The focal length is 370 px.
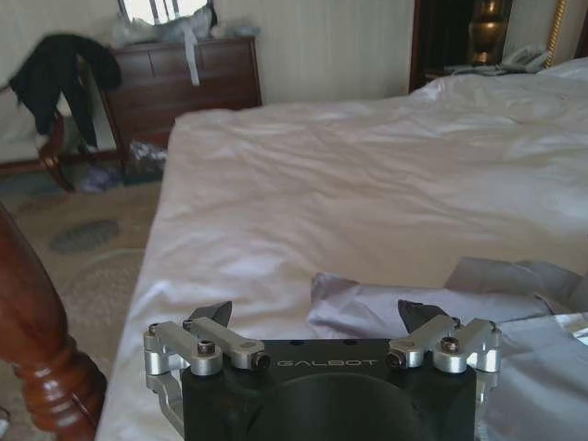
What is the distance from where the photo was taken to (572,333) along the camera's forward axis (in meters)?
0.314

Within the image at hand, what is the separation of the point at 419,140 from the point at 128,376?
0.897 m

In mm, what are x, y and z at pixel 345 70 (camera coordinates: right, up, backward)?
(489, 1420, -3467)

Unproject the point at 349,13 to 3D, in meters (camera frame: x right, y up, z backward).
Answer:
(0.492, 1.847, -3.252)

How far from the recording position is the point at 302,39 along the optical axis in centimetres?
325.7

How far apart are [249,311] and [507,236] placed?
1.337 ft

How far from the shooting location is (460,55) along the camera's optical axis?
3219mm

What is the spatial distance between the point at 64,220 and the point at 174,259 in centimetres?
205.3

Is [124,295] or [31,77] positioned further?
[31,77]

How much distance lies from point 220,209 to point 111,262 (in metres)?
1.315

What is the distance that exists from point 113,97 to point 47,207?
0.914 metres

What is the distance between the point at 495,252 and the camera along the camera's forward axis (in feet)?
1.697

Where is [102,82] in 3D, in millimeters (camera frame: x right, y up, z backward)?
(-1328, 956, -2536)

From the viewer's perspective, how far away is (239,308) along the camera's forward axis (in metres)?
0.445

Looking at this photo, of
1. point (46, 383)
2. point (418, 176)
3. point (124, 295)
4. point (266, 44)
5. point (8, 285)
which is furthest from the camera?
point (266, 44)

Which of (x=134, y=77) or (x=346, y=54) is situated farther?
(x=346, y=54)

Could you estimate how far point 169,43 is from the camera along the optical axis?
8.502 feet

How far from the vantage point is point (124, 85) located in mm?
2651

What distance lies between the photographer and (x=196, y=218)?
656 mm

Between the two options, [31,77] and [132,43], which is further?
[132,43]

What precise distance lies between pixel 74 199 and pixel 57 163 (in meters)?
0.287

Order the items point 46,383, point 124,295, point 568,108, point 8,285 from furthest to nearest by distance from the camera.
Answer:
point 124,295 → point 568,108 → point 46,383 → point 8,285

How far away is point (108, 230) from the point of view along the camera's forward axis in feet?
6.709
